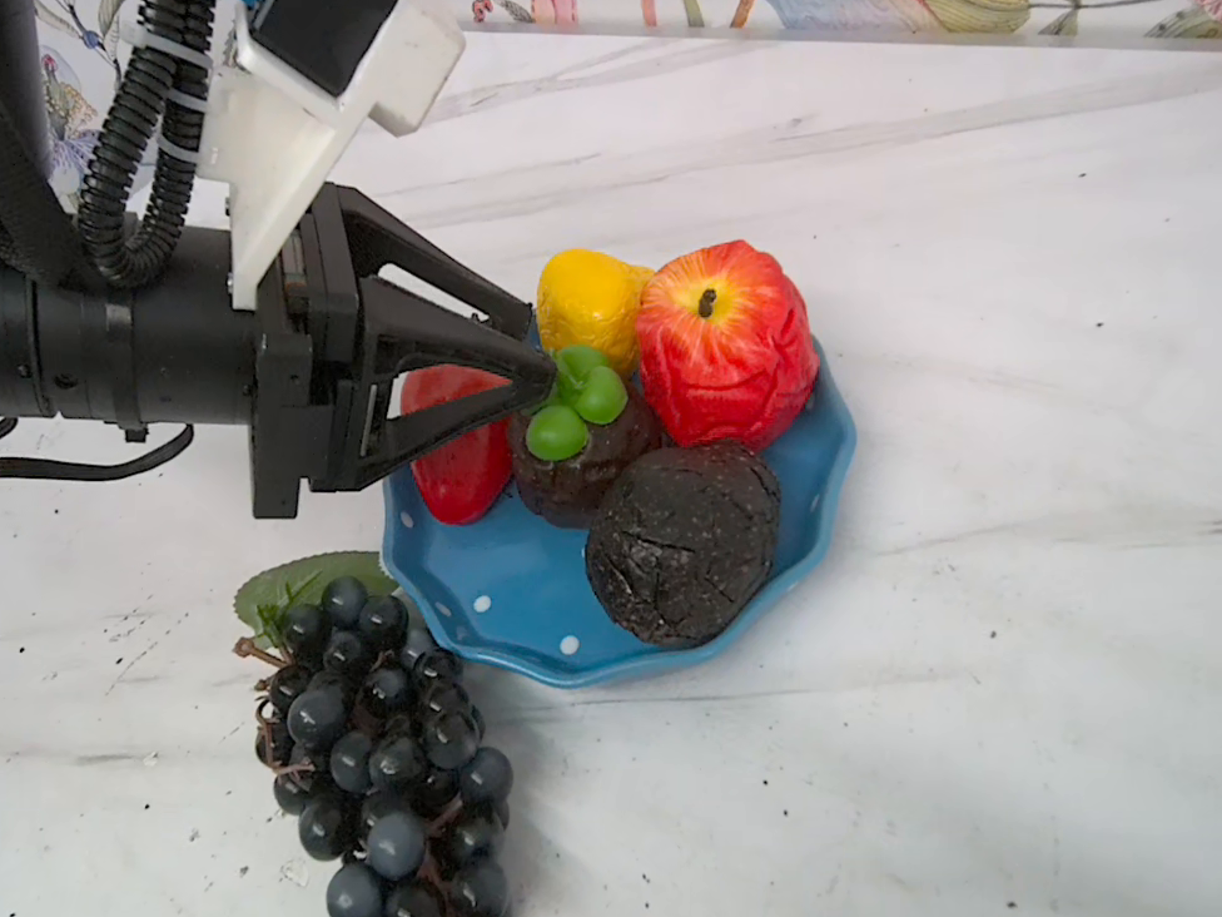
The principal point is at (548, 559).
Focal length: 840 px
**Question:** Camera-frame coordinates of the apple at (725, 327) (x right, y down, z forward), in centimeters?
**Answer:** (6.8, -6.7, 29.8)

